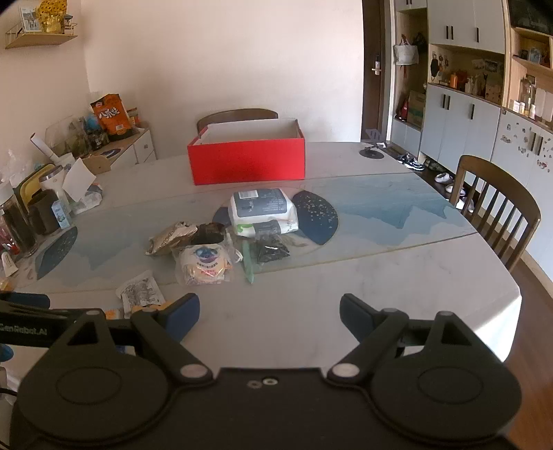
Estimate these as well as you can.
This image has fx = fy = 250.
Which of the spot at (395,319) and the spot at (279,408) is the camera farther from? -> The spot at (395,319) sits farther back.
Checking: how far is the spot at (286,108) from my camera right now? Roughly is fine. -> I'd estimate 1.36 meters.
Find out if the spot at (218,333) is farther than 0.2 meters from the camera -> yes
